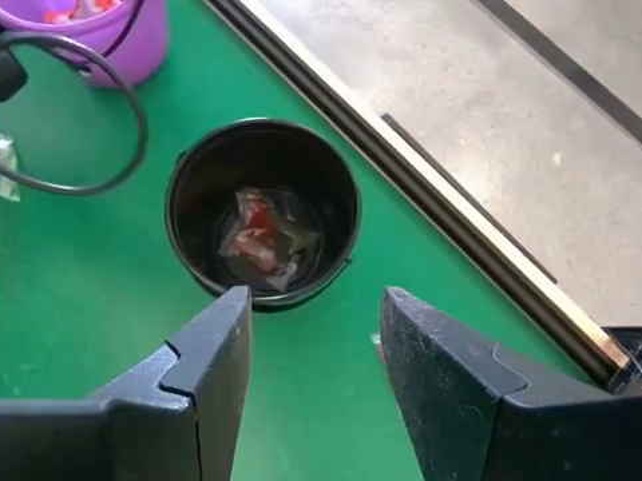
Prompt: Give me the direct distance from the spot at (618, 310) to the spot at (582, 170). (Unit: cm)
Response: About 43.2 cm apart.

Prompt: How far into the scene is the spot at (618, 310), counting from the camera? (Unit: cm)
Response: 129.6 cm or so.

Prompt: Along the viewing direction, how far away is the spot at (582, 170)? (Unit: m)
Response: Its depth is about 1.406 m.

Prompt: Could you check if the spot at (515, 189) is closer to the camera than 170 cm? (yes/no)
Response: yes

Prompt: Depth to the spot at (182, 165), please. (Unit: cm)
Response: It's about 32.7 cm away.

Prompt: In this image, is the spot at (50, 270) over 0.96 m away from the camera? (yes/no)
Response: no

